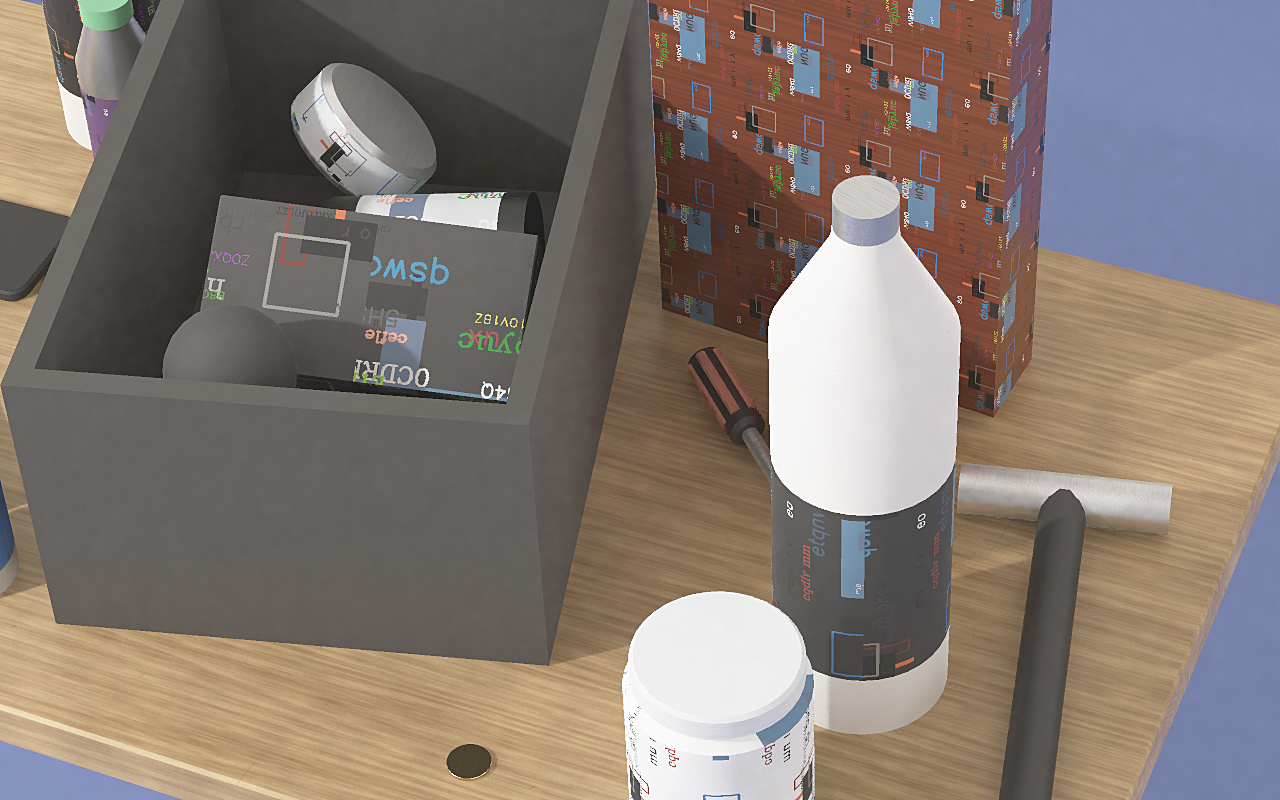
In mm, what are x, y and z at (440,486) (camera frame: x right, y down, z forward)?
(-97, 42, 1612)

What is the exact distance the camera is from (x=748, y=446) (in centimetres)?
178.5

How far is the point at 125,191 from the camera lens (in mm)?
1746

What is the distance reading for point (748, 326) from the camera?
6.096ft

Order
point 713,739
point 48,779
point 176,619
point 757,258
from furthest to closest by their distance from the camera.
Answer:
1. point 48,779
2. point 757,258
3. point 176,619
4. point 713,739

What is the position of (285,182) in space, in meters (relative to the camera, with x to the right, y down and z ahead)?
(-0.211, -0.129, 1.975)

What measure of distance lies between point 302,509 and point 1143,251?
1.68m

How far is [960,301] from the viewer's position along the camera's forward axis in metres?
1.76

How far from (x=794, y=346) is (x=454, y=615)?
0.896 ft

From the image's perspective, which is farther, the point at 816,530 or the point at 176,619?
the point at 176,619

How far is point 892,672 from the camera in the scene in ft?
5.32

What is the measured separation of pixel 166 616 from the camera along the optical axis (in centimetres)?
170.9

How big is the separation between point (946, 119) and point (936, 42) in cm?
4.7

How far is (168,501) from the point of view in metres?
1.65

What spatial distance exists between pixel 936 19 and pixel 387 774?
462 mm

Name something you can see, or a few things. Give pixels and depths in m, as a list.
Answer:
- box [380,296]: 1.700 m
- jar [719,703]: 1.505 m

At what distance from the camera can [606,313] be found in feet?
5.91

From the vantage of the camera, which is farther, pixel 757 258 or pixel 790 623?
pixel 757 258
